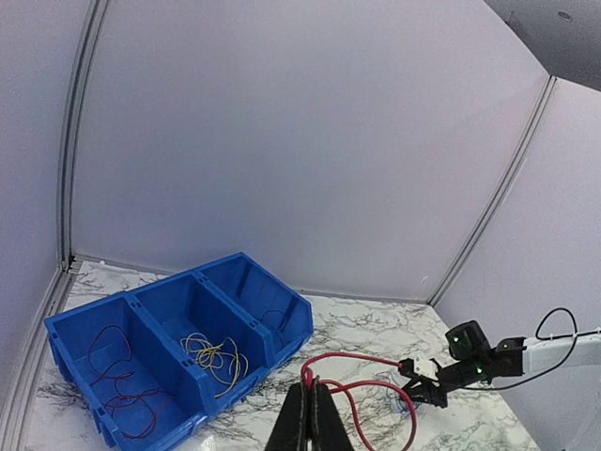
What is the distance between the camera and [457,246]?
3.338 ft

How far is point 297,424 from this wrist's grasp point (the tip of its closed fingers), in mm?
25

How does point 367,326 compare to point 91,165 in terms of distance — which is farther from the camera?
point 367,326

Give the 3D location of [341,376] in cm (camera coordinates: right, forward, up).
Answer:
(7.6, 63.8, -31.3)

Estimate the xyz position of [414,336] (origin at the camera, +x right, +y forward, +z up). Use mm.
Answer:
(320, 866, -310)

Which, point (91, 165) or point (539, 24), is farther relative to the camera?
point (539, 24)

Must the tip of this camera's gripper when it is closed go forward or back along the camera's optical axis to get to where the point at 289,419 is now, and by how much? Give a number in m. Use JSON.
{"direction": "back", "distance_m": 0.023}

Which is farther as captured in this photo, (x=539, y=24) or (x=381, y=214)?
(x=539, y=24)

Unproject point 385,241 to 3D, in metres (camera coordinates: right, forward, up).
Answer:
(0.227, 0.893, -0.026)

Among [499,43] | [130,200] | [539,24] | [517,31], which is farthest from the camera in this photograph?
[517,31]

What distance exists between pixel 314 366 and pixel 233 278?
27.1cm

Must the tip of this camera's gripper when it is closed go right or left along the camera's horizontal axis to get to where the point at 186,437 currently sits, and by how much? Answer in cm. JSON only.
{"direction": "left", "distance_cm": 18.4}

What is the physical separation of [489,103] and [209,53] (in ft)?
2.449

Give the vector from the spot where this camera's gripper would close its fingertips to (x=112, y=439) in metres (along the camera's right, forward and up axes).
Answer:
(-0.246, 0.196, -0.208)

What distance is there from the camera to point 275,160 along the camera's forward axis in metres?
0.674

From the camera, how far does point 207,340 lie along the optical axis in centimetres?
58.4

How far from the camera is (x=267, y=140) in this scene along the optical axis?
64.6cm

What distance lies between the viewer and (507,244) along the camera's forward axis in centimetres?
89.7

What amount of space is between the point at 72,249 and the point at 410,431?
87.2 centimetres

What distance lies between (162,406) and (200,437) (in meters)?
0.078

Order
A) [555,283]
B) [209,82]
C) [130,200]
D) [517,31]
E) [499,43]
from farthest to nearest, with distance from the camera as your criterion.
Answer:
[517,31] → [555,283] → [499,43] → [130,200] → [209,82]

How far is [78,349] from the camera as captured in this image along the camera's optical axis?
0.401 m

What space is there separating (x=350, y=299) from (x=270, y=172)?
0.470 m

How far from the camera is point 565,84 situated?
719mm

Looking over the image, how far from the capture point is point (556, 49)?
1.896 metres

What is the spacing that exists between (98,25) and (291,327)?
72.6 centimetres

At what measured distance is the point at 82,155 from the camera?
0.532m
